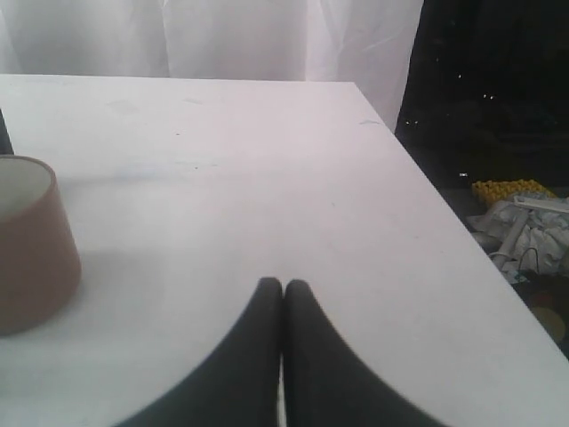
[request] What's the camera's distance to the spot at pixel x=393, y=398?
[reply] roughly 63 mm
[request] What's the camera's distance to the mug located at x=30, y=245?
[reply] roughly 269 mm
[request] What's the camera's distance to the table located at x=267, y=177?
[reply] roughly 477 mm
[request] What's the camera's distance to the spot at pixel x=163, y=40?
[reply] roughly 771 mm
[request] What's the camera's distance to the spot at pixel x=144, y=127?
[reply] roughly 558 mm
